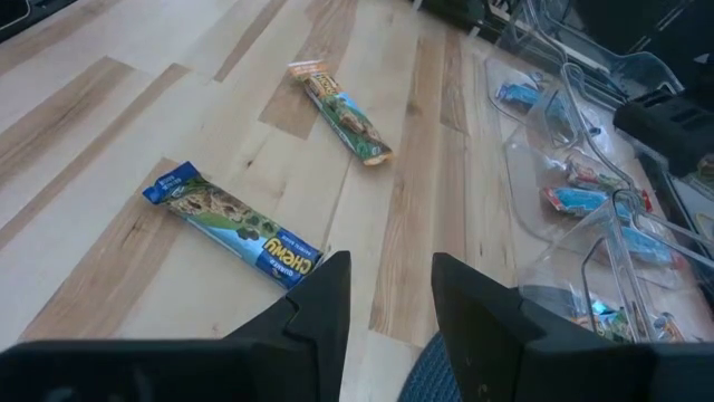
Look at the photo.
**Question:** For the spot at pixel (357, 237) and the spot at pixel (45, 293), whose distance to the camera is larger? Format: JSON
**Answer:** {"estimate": "spot at pixel (357, 237)"}

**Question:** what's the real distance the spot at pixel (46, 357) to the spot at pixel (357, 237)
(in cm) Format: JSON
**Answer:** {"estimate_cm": 25.5}

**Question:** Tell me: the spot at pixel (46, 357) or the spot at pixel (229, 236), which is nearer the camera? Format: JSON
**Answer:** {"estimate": "spot at pixel (46, 357)"}

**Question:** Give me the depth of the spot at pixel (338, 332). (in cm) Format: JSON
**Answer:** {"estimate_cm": 8.1}

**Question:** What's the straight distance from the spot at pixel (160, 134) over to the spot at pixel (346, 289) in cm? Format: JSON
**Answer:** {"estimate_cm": 24.6}

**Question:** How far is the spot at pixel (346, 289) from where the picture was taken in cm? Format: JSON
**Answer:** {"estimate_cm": 9.1}

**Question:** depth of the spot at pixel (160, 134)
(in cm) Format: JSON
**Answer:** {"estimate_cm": 27.3}

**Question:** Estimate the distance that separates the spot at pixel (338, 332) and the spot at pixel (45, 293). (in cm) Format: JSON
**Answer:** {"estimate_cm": 19.8}

